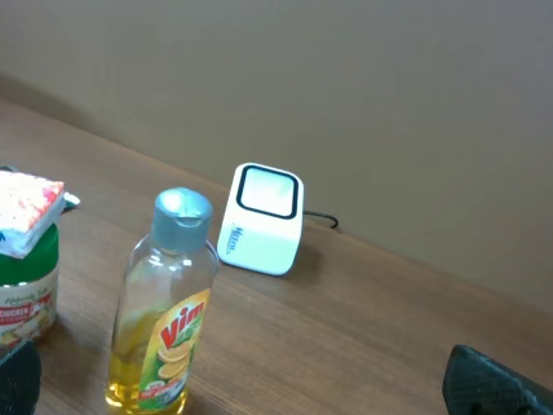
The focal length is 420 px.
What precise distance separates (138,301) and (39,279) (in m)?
0.107

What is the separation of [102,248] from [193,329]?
24.0 centimetres

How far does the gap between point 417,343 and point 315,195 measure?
26.9cm

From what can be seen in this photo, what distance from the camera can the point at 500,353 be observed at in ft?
1.542

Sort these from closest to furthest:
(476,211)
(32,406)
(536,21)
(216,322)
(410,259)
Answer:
(32,406), (216,322), (536,21), (476,211), (410,259)

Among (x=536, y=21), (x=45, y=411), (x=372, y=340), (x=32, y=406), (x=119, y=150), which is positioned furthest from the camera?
(x=119, y=150)

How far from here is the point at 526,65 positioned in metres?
0.507

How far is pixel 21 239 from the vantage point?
0.829 feet

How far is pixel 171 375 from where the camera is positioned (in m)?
0.252

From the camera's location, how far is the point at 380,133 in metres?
0.585

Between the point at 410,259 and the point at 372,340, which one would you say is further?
the point at 410,259

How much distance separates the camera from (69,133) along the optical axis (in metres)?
0.712

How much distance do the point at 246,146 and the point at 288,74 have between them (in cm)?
12.8

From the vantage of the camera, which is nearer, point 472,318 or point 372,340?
point 372,340

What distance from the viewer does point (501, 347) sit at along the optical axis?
484 mm

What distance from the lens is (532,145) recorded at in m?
0.531

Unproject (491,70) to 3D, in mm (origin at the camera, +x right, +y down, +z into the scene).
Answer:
(255, -164, 520)

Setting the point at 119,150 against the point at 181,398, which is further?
the point at 119,150

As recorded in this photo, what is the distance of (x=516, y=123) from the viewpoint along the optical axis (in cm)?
52.9

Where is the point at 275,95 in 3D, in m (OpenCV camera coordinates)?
(-0.002, -0.164, 0.615)

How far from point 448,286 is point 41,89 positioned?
0.772 m

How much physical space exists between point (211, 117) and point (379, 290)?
0.362 meters

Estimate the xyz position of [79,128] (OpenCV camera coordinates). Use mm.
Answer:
(-364, -146, 746)
